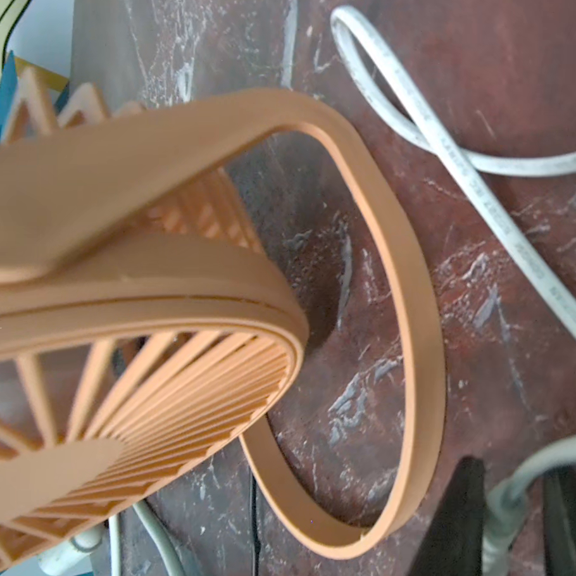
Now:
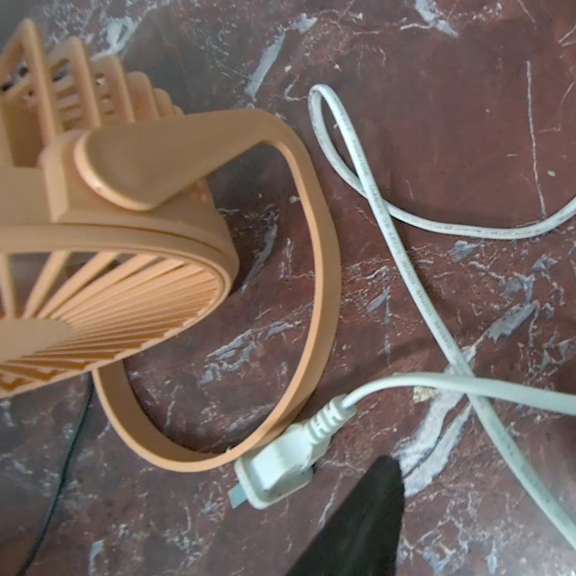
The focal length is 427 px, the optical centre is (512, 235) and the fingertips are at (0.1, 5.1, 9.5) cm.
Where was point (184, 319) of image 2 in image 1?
[267, 394]
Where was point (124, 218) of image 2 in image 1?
[7, 299]
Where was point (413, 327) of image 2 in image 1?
[547, 341]
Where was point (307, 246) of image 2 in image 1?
[378, 255]
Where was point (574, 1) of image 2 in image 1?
out of view
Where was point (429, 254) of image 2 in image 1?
[540, 215]
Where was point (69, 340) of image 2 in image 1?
[133, 454]
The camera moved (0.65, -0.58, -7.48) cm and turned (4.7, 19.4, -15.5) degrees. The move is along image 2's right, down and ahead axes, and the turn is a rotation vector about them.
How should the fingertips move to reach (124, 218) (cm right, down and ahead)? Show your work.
In image 1: (7, 299)
Lens distortion: small
Corrected for the turn = (7, 299) rotated by (-4.7, -19.4, 15.5) degrees = (-619, 120)
Parallax in x = -619 - 124 = -743 px
Pixels from centre = -619 - 512 = -1131 px
Depth = (focal length · move right - pixels from centre · move ahead) / parallax = (427 · 0.65 - (-1131) · (-7.48)) / (-743) = (277.55 - 8459.88) / (-743) = -8182.33 / (-743) = 11.0 cm
Right of the camera = (x - centre x) · depth / focal length = (124 - 512) · 11.0 / 427 = -10.0 cm
Down from the camera = (y - centre y) · depth / focal length = (218 - 235) · 11.0 / 427 = -0.4 cm
Offset = (right, down, depth) - fingertips = (-10.0, -0.4, 11.0) - (0.1, 5.1, 9.5) = (-10.1, -5.5, 1.5) cm
Is that point where the fingertips would close? no
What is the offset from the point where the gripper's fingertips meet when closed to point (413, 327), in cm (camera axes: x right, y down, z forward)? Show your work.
In image 1: (547, 341)
Lens distortion: small
Corrected for the turn = (547, 341) rotated by (-4.7, -19.4, 15.5) degrees = (363, 370)
Parallax in x = 363 - 413 = -50 px
Pixels from centre = 363 - 512 = -149 px
Depth = (focal length · move right - pixels from centre · move ahead) / parallax = (427 · 0.65 - (-149) · (-7.48)) / (-50) = (277.55 - 1114.52) / (-50) = -836.97 / (-50) = 16.7 cm
Right of the camera ≈ -3.8 cm
Down from the camera ≈ 3.3 cm
Offset = (right, down, depth) - fingertips = (-3.8, 3.3, 16.7) - (0.1, 5.1, 9.5) = (-3.9, -1.8, 7.2) cm
Is that point where the fingertips would close? no
